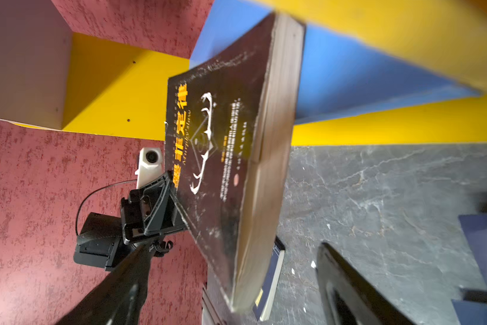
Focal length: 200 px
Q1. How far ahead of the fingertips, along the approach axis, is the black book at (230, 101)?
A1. roughly 6.1 cm

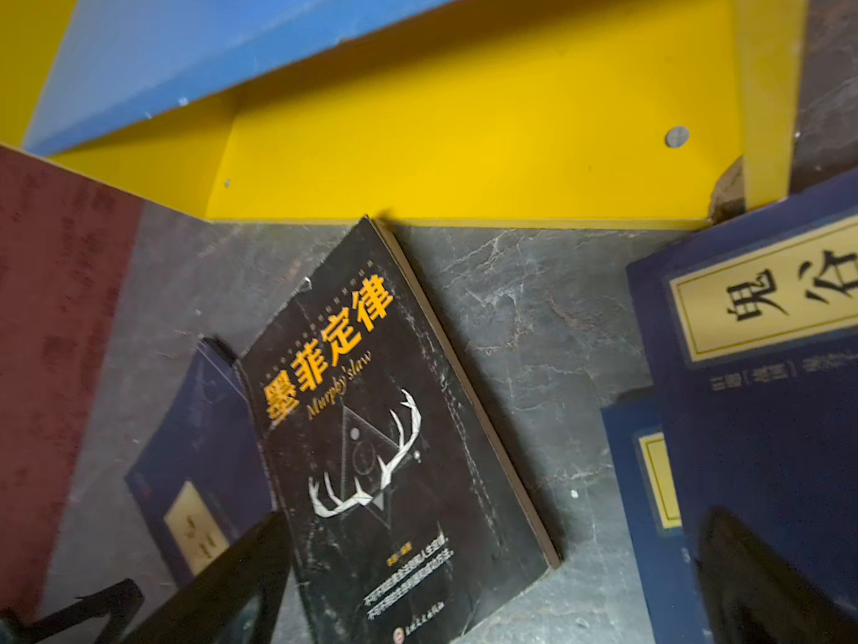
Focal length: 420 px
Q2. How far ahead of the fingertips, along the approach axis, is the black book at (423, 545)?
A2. roughly 6.9 cm

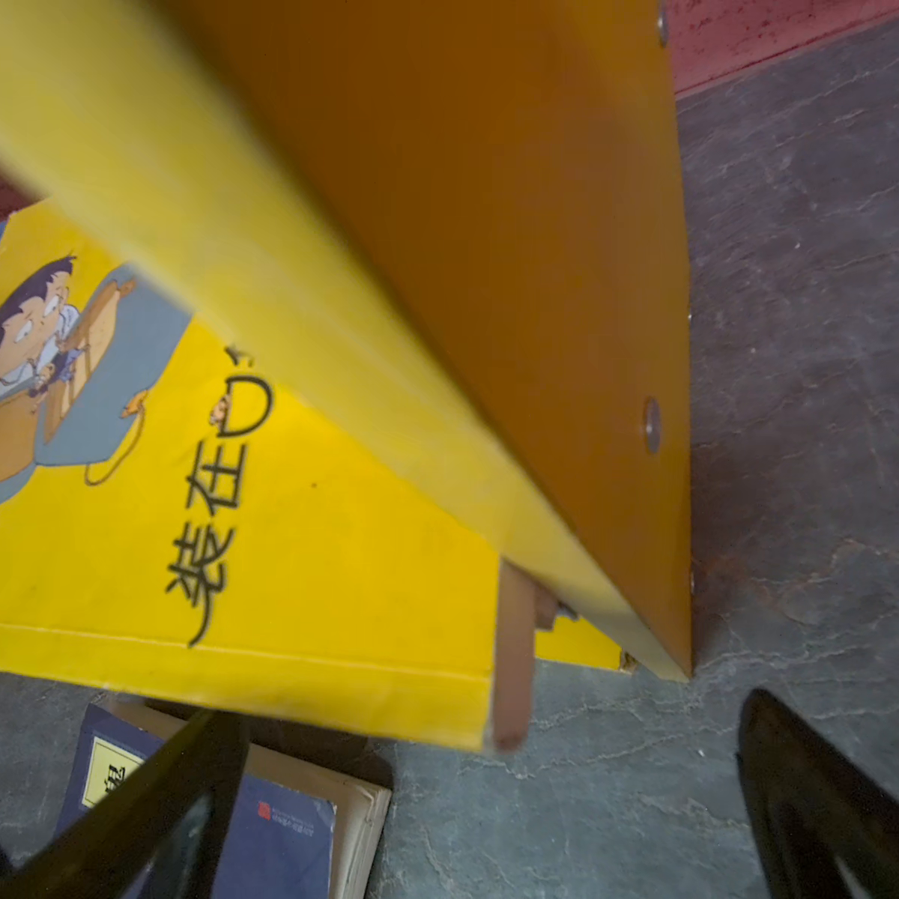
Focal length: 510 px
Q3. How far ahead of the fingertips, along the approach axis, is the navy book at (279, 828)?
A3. roughly 5.6 cm

